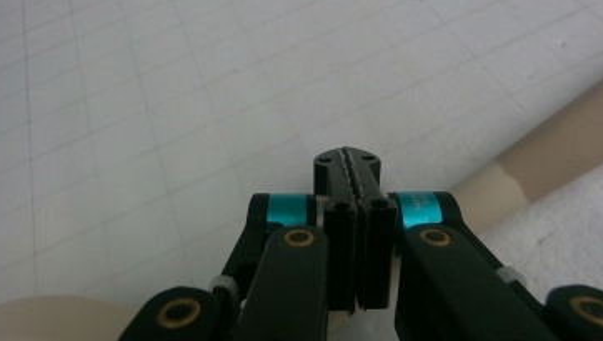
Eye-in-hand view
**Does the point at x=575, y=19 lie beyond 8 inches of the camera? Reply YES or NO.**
NO

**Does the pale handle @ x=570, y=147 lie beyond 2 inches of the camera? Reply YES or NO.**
YES

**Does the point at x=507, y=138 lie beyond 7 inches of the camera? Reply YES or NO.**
NO

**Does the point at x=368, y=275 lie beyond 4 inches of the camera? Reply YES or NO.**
NO

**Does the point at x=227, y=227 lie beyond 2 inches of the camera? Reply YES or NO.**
YES

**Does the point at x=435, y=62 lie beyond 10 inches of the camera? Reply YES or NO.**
NO

